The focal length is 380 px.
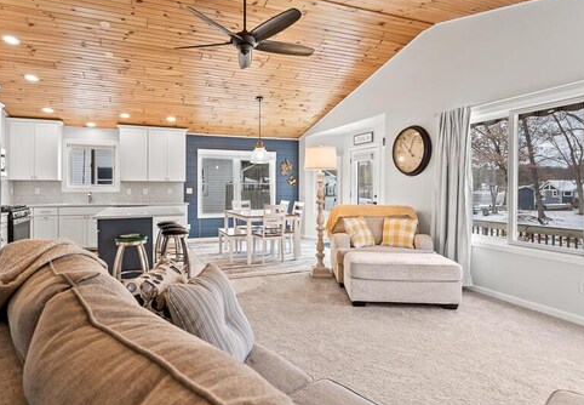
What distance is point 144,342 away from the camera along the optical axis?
613 mm

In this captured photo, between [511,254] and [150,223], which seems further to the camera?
[150,223]

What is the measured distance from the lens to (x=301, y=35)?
14.8ft

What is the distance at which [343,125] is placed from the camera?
678 cm

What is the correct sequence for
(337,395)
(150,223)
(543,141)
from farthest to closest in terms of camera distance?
(150,223) → (543,141) → (337,395)

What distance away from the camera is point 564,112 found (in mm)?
3587

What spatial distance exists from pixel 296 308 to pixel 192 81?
367 cm

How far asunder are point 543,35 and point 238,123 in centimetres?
519

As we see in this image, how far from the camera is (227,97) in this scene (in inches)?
243

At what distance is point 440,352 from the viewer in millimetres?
2756

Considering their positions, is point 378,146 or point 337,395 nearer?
point 337,395

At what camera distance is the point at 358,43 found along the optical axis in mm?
4850

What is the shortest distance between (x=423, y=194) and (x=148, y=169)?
496 cm

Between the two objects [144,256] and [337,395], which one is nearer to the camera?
[337,395]

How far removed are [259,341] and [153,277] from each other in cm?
175

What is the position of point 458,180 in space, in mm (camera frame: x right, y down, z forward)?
(1888, -259, 4347)

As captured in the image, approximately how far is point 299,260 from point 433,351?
11.3 feet

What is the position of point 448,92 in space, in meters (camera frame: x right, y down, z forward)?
(1.87, -1.32, 4.55)

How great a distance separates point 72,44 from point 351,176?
17.5ft

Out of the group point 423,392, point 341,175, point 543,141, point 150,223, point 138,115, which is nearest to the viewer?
point 423,392

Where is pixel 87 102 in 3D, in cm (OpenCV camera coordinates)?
(-325, -159, 595)

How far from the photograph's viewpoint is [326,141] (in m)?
8.15

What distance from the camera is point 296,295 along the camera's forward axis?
4.14m
